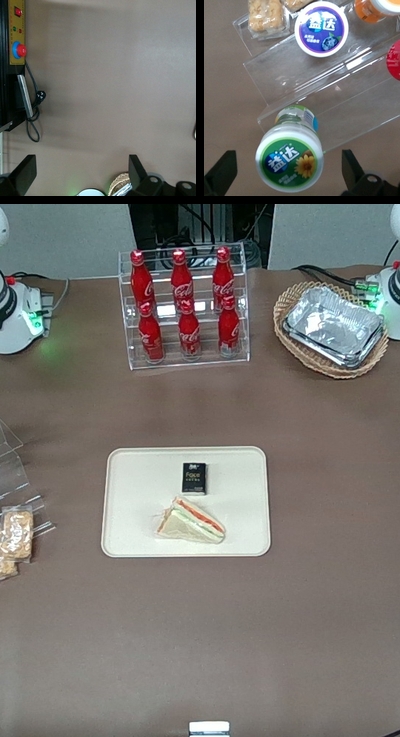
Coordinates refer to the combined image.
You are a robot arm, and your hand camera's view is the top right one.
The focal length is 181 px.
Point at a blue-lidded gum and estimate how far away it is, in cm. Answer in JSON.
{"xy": [321, 28], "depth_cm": 17.9}
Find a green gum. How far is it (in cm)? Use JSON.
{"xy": [289, 157], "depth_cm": 13.9}
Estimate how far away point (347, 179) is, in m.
0.120
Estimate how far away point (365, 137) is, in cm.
37.9
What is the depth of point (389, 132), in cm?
37.4
